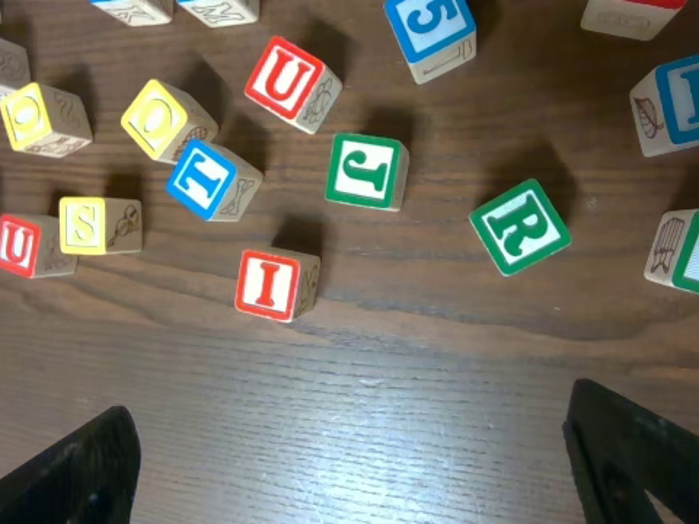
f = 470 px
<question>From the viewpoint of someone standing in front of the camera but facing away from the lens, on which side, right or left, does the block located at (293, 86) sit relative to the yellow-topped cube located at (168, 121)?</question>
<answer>Right</answer>
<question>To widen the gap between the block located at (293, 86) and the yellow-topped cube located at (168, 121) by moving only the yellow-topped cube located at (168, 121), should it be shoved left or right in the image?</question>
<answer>Left</answer>
